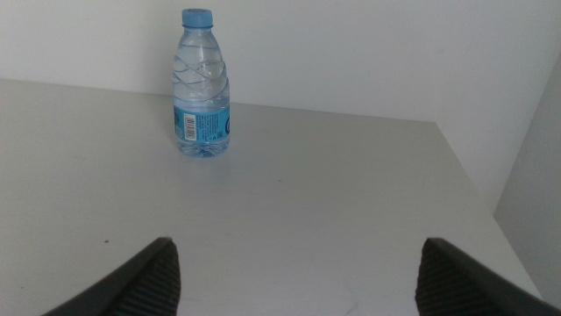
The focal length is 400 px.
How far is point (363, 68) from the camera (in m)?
0.613
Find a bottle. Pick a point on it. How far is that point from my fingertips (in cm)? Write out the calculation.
Where the fingertips would meet: at (299, 267), depth ≈ 11.9 cm
Bottle: at (199, 78), depth ≈ 44.9 cm
Ahead = object depth - fingertip depth = 44.9 - 11.9 = 33.0 cm
Right of the fingertips ≈ -9.3 cm
Down from the fingertips ≈ -12.4 cm
Total distance = √(ahead² + right² + down²) = √(33.0² + (-9.3)² + (-12.4)²) = 36.5 cm
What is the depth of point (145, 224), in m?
0.375
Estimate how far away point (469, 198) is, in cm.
45.9
